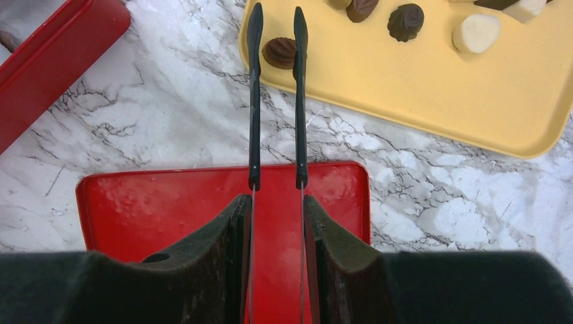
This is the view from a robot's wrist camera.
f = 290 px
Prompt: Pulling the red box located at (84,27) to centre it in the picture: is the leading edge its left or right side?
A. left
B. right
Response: B

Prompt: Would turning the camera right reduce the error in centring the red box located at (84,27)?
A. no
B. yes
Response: A

